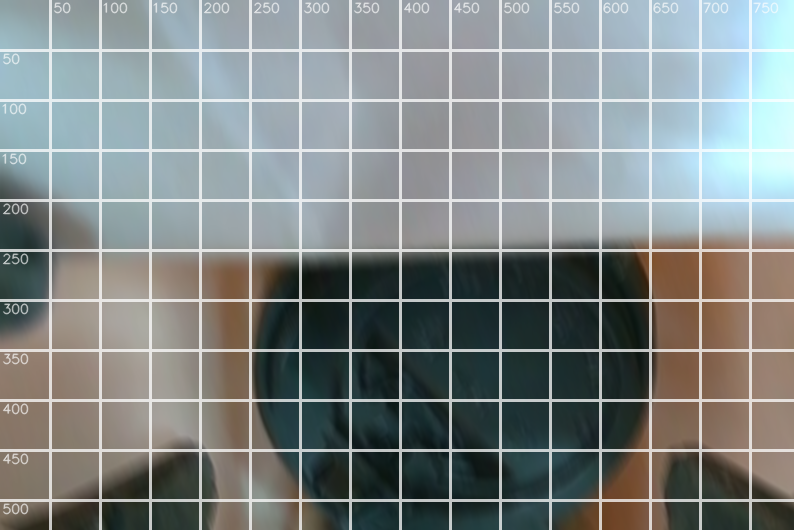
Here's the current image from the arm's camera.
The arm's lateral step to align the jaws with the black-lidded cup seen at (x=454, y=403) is 4 millimetres to the right.
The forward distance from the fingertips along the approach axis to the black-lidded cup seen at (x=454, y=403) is 5 millimetres.
